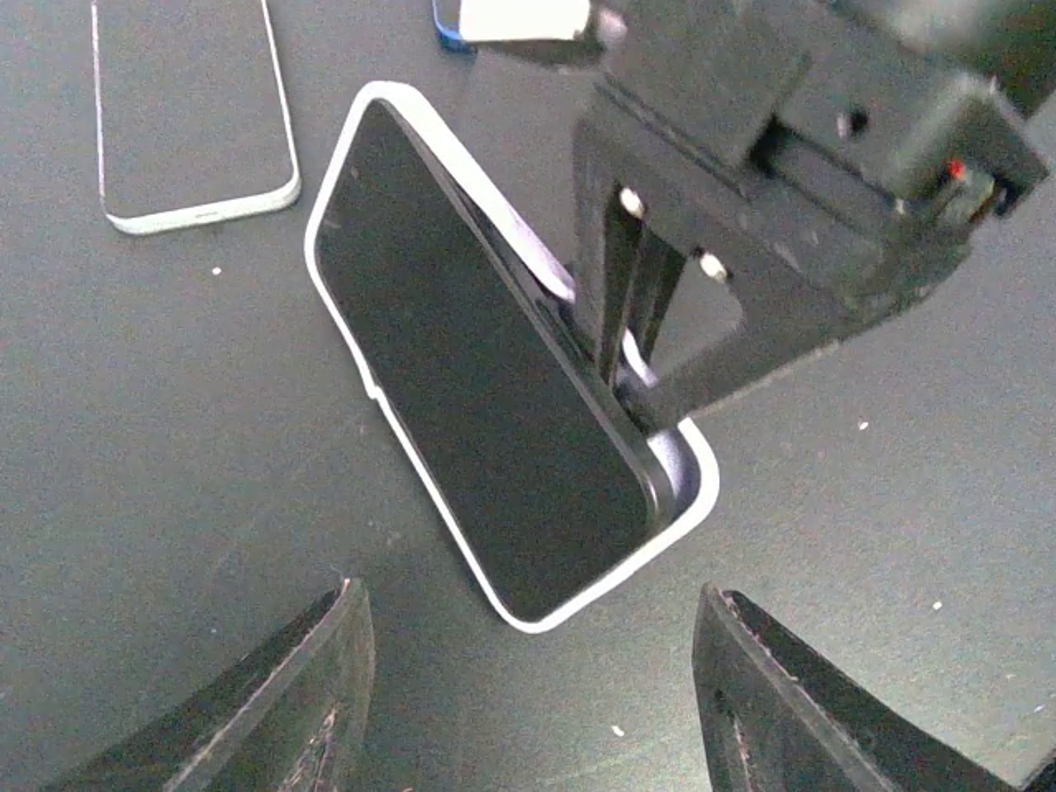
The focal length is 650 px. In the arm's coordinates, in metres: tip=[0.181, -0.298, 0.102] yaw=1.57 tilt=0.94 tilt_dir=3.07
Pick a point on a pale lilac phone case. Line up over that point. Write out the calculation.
Pale lilac phone case: at (692, 495)
Where the gripper would land: (503, 679)
Gap right in the image ≈ 0.039 m
Gap up in the image ≈ 0.034 m
Image right, in the arm's axes = (cos(yaw), sin(yaw)) = (cos(1.57), sin(1.57)) = (0.001, 1.000)
Image up, in the arm's axes = (-sin(yaw), cos(yaw)) = (-1.000, 0.001)
Move = gap right · image right + gap up · image up = 0.039 · (0.001, 1.000) + 0.034 · (-1.000, 0.001) = (-0.034, 0.039) m
Target = tip + move = (0.181, -0.298) + (-0.034, 0.039) = (0.147, -0.259) m
Length of the move = √((-0.034)² + 0.039²) = 0.052 m
Lined up already (within 0.02 m)? 0.052 ≥ 0.02, so no
